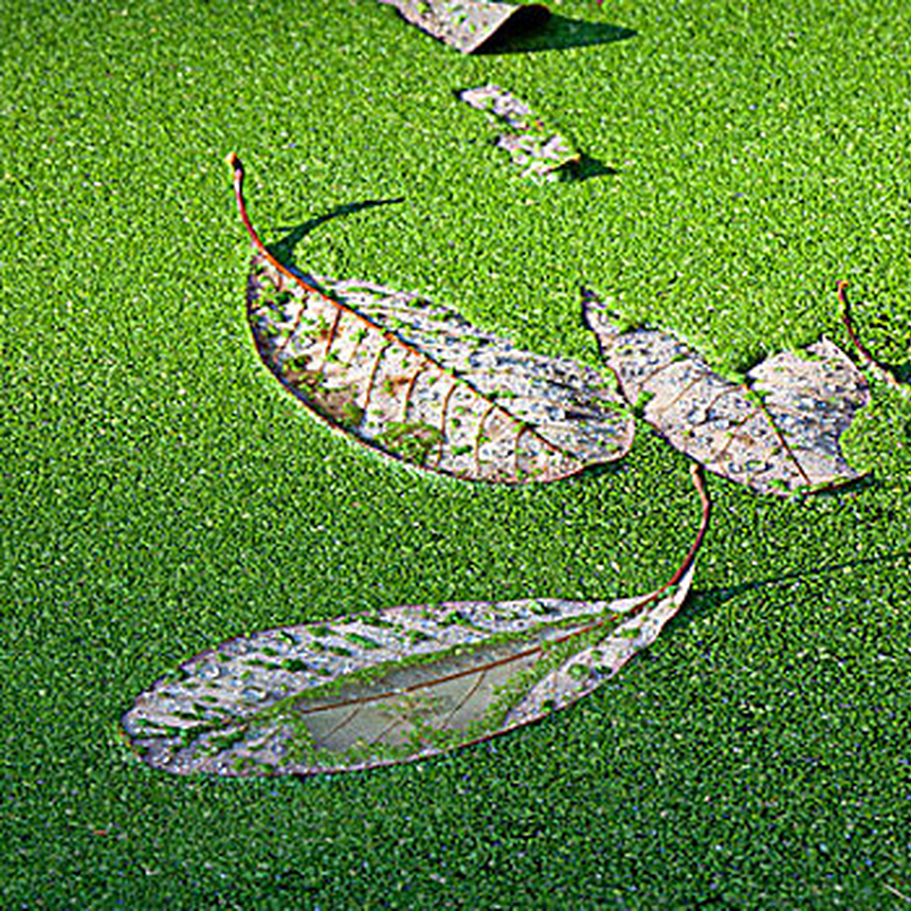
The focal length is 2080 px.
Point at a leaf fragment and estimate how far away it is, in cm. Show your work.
Pixel: (394, 680)
Edge pixels: (128, 737), (685, 597)
Size in pixels = √((685 − 128)² + (737 − 597)²) = 574 px
Physical size ≈ 11.5 cm
Depth = focal length × physical size ÷ size in pixels = 2080 × 11.5 ÷ 574 = 41.7 cm
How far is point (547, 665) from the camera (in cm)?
42.0
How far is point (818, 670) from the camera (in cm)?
42.1
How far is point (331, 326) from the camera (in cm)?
48.2
